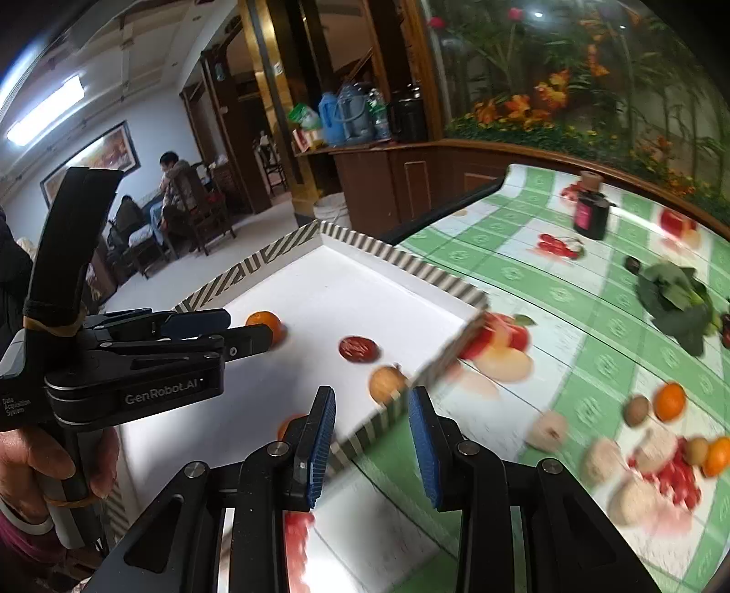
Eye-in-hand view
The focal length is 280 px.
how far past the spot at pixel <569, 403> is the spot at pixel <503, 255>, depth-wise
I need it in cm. Estimated 13.6 centimetres.
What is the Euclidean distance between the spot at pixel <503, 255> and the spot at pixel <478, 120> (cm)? Around 110.1 centimetres.
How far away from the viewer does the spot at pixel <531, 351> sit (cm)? The camera is 19.2 centimetres from the spot at pixel <531, 351>.
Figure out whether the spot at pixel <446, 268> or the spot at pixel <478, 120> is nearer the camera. I'd say the spot at pixel <446, 268>.
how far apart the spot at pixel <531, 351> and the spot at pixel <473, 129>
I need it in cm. Around 124.0 centimetres, point to point.
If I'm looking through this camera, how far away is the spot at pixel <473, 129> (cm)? Maybe 97.5 centimetres.
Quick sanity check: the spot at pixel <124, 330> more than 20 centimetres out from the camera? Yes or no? no
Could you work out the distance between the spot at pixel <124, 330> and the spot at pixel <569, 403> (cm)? Around 29.4 centimetres, point to point.
